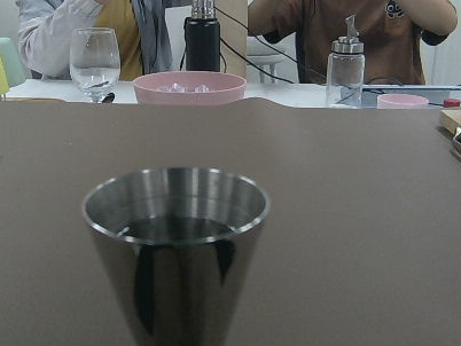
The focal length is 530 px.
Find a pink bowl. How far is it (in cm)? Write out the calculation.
Position in the image: (232, 91)
Endpoints: (134, 88), (244, 88)
Size in pixels = 244 - 134 = 110 px
True size ≈ 18.0 cm
Distance from the camera = focal length * true size / size in pixels = 530 * 18.0 / 110 = 86.7 cm
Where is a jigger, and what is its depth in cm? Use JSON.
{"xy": [186, 222], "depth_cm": 15.5}
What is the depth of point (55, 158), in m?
0.516
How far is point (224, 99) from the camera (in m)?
0.845
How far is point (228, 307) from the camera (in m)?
0.134
